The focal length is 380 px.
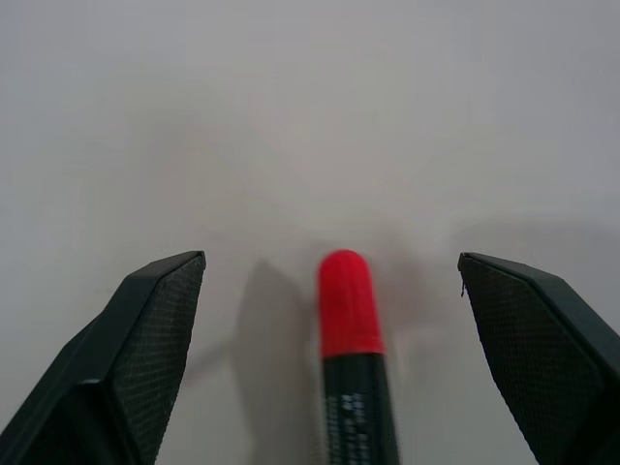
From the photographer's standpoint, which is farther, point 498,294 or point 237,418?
point 237,418

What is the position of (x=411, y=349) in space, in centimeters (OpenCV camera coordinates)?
(2.8, 3.2, 10.6)

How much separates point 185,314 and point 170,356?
0.012 m

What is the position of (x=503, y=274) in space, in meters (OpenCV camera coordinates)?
(0.040, 0.008, 0.079)

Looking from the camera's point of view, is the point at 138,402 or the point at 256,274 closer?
the point at 138,402

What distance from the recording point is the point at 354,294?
0.105m

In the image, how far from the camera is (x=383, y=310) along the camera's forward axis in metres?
0.113

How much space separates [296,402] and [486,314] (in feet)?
0.180

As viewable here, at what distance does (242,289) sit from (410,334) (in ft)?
0.169

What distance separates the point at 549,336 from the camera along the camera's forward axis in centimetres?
6.5

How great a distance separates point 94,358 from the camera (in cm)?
5.7

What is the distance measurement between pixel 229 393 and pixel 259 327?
0.020m

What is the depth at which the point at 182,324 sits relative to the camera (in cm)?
8.5

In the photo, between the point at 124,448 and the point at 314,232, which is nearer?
the point at 124,448

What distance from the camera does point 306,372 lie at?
4.24 inches

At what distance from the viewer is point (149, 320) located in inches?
2.63

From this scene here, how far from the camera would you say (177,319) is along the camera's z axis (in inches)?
3.21
